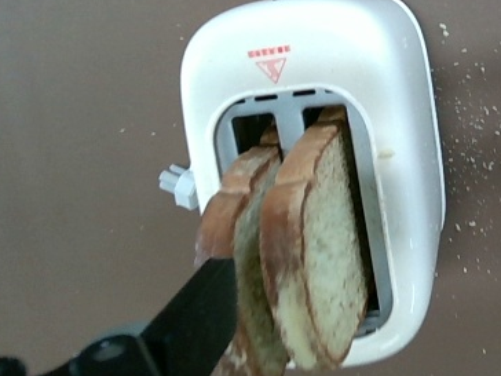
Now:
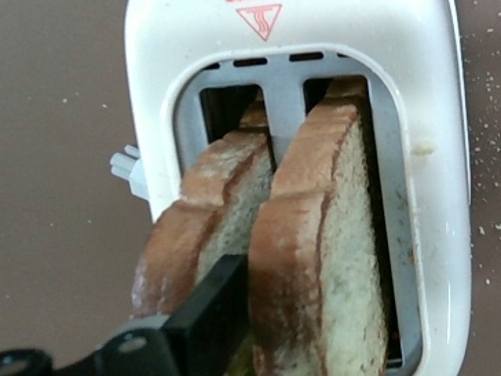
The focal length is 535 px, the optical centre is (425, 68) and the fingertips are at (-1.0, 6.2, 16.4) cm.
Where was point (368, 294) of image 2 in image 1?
[349, 258]
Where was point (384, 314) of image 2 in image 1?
[364, 277]
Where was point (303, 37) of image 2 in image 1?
[301, 80]
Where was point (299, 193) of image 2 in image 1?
[292, 182]
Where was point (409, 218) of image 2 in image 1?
[378, 204]
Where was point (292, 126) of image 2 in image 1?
[294, 141]
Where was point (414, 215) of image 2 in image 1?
[382, 201]
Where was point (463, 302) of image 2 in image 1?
[424, 268]
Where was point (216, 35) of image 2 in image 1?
[242, 80]
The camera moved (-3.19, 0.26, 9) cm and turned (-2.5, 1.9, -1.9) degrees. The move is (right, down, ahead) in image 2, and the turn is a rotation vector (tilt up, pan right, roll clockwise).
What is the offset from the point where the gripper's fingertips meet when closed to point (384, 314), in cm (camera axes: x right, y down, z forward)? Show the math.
Same point in image 1: (364, 277)
Lens distortion: small
Without the rotation = (364, 277) rotated by (2.5, -1.9, 1.9) degrees = (341, 249)
Shift in y = 249 - 314 = -65 px
Pixels from centre = 249 - 68 = 181 px
Depth = (focal length × move down - pixels from centre × move ahead) / shift = (535 × 0.26 - 181 × 9) / (-65) = (139.1 - 1629) / (-65) = -1489.9 / (-65) = 22.9 cm
Right of the camera = (x - centre x) × depth / focal length = (384 - 425) × 22.9 / 535 = -1.8 cm
Down from the camera = (y - centre y) × depth / focal length = (314 - 68) × 22.9 / 535 = 10.5 cm
From the fingertips = (right, down, depth) - fingertips = (-1.8, 10.5, 22.9) - (-1.0, 6.2, 16.4) = (-0.8, 4.3, 6.5) cm
Between the fingers? no
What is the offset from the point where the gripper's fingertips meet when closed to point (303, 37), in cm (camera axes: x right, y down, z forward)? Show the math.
Same point in image 1: (301, 80)
Lens distortion: small
Without the rotation = (301, 80) rotated by (2.5, -1.9, 1.9) degrees = (282, 52)
Shift in x = 282 - 303 = -21 px
Pixels from centre = 282 - 425 = -143 px
Depth = (focal length × move right - pixels from centre × move ahead) / shift = (535 × (-3.19) - (-143) × 9) / (-21) = (-1706.65 - (-1287)) / (-21) = -419.65 / (-21) = 20.0 cm
Right of the camera = (x - centre x) × depth / focal length = (303 - 425) × 20.0 / 535 = -4.6 cm
Down from the camera = (y - centre y) × depth / focal length = (37 - 68) × 20.0 / 535 = -1.2 cm
From the fingertips = (right, down, depth) - fingertips = (-4.6, -1.2, 20.0) - (-1.0, 6.2, 16.4) = (-3.6, -7.4, 3.6) cm
Between the fingers? no
